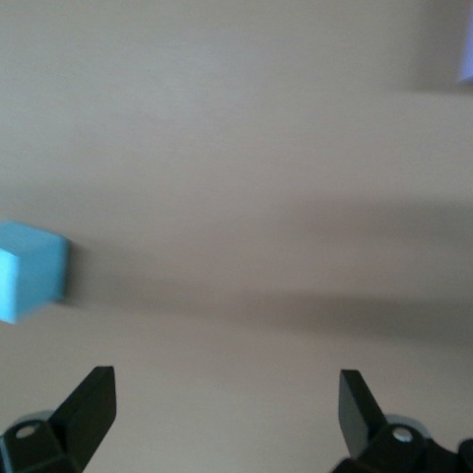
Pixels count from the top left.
Input: Does the gripper overshoot the small sky-blue matte foam cube near (7, 266) with its fingertips when it advances 300 mm in its pointing direction?
(a) No
(b) Yes
Output: b
Input: To line up with the small sky-blue matte foam cube near (7, 266), does the gripper go right or left?
(a) left
(b) right
Output: a
